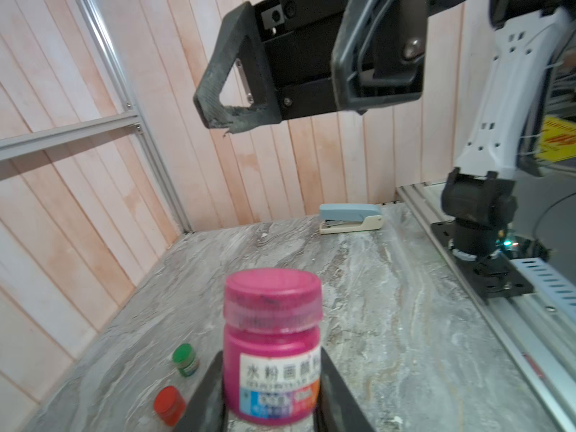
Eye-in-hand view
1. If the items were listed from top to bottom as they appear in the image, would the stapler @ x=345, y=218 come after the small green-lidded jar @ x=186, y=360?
no
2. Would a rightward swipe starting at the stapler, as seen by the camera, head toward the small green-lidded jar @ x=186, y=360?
no
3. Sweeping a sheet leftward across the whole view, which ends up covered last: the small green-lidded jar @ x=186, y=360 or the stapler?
the small green-lidded jar
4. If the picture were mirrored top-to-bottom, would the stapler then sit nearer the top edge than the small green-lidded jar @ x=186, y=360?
no
